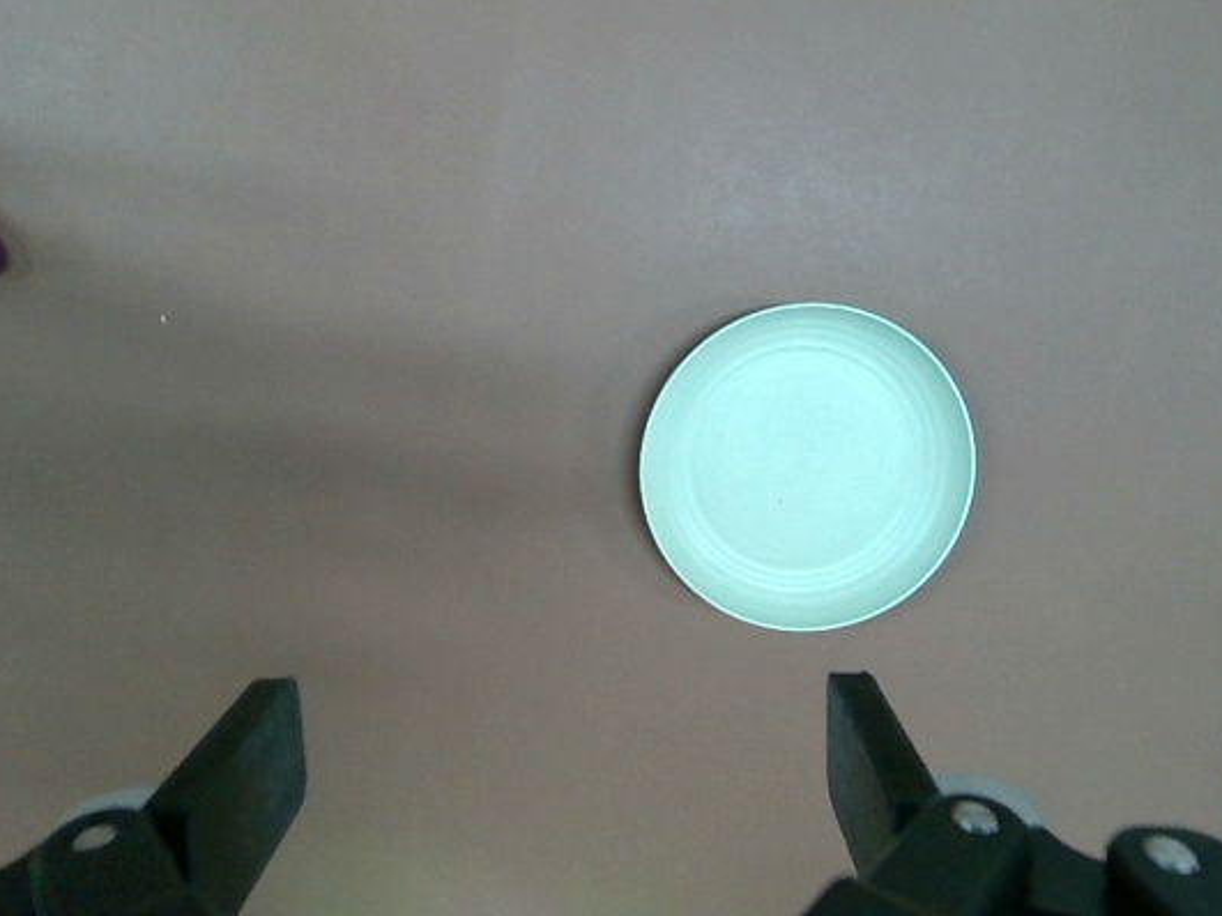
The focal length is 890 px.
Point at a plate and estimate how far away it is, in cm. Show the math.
Position in the image: (806, 449)
Endpoints: (640, 467), (974, 467)
Size in the image = 974 − 640 = 334 px
True size ≈ 22.5 cm
Depth = focal length × true size / size in the image = 890 × 22.5 / 334 = 60.0 cm
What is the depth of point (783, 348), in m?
0.600
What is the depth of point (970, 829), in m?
0.101
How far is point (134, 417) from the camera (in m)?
0.613
